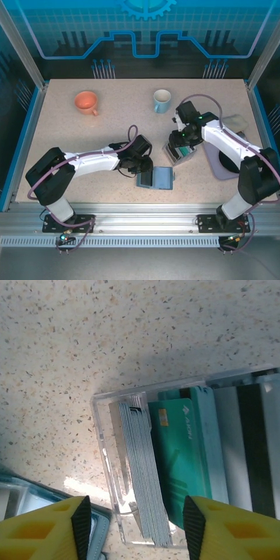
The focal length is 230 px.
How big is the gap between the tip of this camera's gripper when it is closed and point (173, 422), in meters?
0.058

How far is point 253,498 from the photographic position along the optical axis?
12.1 centimetres

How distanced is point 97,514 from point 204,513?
0.147 m

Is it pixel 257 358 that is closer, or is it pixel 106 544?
pixel 257 358

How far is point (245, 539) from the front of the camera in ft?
0.196

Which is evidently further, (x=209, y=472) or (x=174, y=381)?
(x=174, y=381)

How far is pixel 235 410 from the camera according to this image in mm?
118

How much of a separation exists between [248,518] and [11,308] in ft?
0.730

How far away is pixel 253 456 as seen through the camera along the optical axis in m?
0.117

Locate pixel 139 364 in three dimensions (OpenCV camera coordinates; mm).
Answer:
(-1, -44, 181)

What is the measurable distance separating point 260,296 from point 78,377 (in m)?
0.149

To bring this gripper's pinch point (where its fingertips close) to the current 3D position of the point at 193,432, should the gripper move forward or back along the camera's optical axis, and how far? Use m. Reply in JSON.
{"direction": "forward", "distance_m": 0.029}

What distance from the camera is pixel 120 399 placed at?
7.36 inches

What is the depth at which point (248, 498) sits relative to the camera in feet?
0.399

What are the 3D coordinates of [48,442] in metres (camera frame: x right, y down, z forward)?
(-0.082, 0.020, 0.201)

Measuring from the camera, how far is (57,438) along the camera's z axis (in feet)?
0.653

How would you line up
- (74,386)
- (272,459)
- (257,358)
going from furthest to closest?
(74,386) → (257,358) → (272,459)

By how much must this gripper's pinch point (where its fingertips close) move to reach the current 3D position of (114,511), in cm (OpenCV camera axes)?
(-2.2, 4.6, 10.9)

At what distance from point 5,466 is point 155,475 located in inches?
6.23

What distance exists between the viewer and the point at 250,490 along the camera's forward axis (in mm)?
121

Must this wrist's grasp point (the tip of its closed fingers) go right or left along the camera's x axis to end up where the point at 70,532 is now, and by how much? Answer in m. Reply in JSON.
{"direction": "left", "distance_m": 0.020}

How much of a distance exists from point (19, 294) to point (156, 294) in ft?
0.373

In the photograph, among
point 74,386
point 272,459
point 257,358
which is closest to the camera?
point 272,459

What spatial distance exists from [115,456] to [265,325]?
0.151 m

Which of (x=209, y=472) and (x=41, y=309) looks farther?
(x=41, y=309)

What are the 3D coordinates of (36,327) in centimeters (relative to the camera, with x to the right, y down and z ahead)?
(-8.7, -7.7, 18.8)

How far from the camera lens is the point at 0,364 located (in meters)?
0.197
